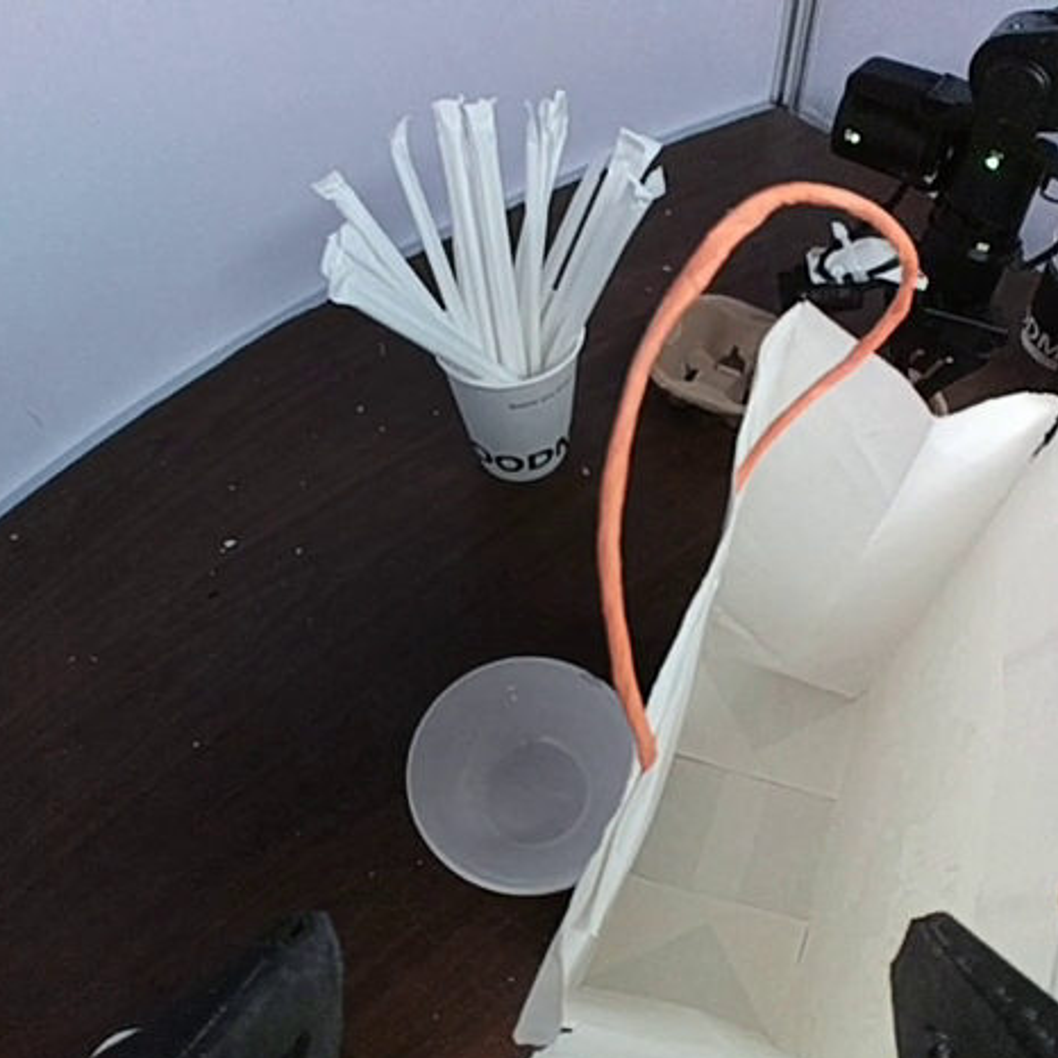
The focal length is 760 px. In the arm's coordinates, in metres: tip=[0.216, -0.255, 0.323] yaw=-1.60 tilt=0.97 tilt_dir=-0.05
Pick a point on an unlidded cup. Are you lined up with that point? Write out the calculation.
Unlidded cup: pixel (516, 425)
Spot straight below the gripper: (605, 977)
Offset right in the picture: about -0.055 m
Offset up in the picture: about 0.298 m
Picture right, in the arm's axes = (cos(yaw), sin(yaw)) = (cos(-1.60), sin(-1.60)) = (-0.029, -1.000)
Picture up, in the arm's axes = (-sin(yaw), cos(yaw)) = (1.000, -0.029)
Move = offset right * picture right + offset up * picture up = -0.055 * (-0.029, -1.000) + 0.298 * (1.000, -0.029) = (0.300, 0.046) m
Target = tip + move = (0.216, -0.255) + (0.300, 0.046) = (0.516, -0.209) m
Length of the move = sqrt(0.300^2 + 0.046^2) = 0.304 m
Lined up (within 0.02 m)? 0.304 >= 0.02, so no
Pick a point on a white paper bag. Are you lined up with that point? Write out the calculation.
White paper bag: pixel (895, 743)
Spot straight below the gripper: (605, 977)
Offset right in the picture: about 0.127 m
Offset up in the picture: about 0.095 m
Picture right, in the arm's axes = (cos(yaw), sin(yaw)) = (cos(-1.60), sin(-1.60)) = (-0.029, -1.000)
Picture up, in the arm's axes = (-sin(yaw), cos(yaw)) = (1.000, -0.029)
Move = offset right * picture right + offset up * picture up = 0.127 * (-0.029, -1.000) + 0.095 * (1.000, -0.029) = (0.091, -0.130) m
Target = tip + move = (0.216, -0.255) + (0.091, -0.130) = (0.307, -0.385) m
Length of the move = sqrt(0.091^2 + (-0.130)^2) = 0.159 m
Lined up (within 0.02 m)? 0.159 >= 0.02, so no
